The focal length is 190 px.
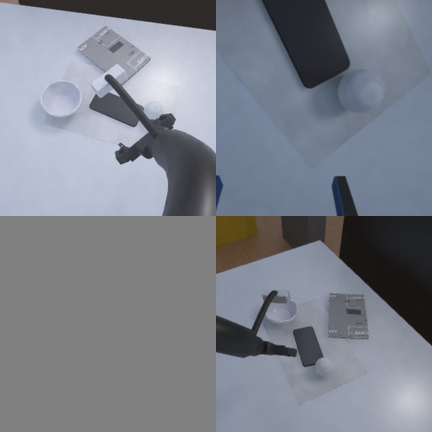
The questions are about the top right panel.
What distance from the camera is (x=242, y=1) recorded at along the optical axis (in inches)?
8.16

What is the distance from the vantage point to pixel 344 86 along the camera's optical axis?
241 millimetres

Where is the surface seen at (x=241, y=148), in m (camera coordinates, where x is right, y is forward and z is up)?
(-0.115, 0.247, -0.057)

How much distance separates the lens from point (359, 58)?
0.28m

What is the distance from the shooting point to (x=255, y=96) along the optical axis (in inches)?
9.34

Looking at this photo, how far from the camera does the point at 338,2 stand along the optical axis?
0.25 meters

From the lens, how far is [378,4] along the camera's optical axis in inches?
10.72

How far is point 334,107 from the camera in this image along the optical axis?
0.926ft

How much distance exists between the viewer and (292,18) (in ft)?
0.74

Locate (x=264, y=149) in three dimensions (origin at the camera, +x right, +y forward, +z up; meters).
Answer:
(-0.085, 0.259, -0.059)

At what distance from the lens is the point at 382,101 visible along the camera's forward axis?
12.17 inches
